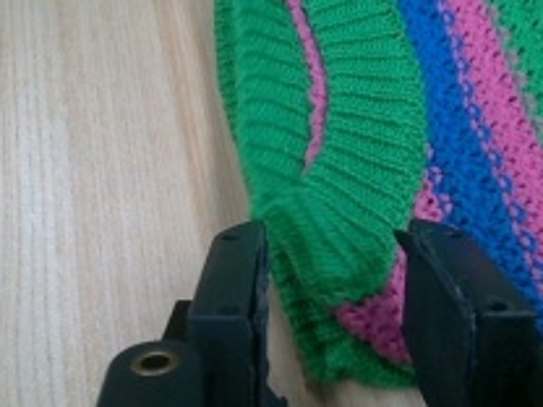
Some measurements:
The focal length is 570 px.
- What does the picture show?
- Two black gripper fingers are positioned around the green ribbed edge of a striped green, pink and blue knitted item.
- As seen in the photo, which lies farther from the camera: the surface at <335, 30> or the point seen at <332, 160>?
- The surface at <335, 30>.
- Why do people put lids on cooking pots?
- A lid traps heat and steam, so food cooks faster.
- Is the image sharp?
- No, it is a little soft and low in resolution.
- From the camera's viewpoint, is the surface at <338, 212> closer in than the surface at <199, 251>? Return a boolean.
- True
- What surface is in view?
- It is a light surface with a wood grain look.
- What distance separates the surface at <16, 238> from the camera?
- 130 mm.
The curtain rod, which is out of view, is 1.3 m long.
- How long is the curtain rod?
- 1.3 m
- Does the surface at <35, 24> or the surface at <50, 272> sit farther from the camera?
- The surface at <35, 24>.
